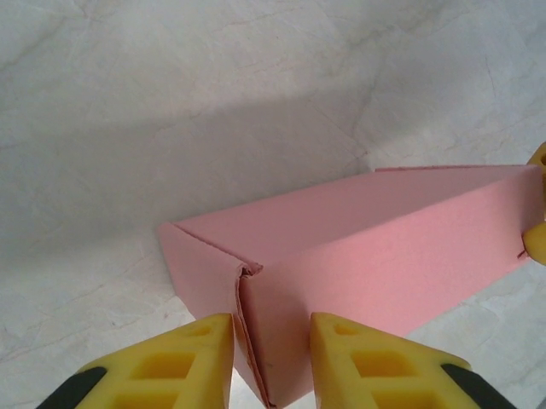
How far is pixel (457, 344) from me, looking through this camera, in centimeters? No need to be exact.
About 27 centimeters.
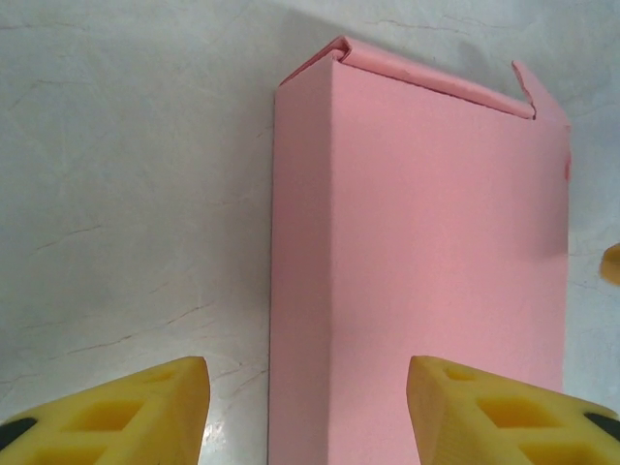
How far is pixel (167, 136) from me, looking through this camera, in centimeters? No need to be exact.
About 12 centimeters.
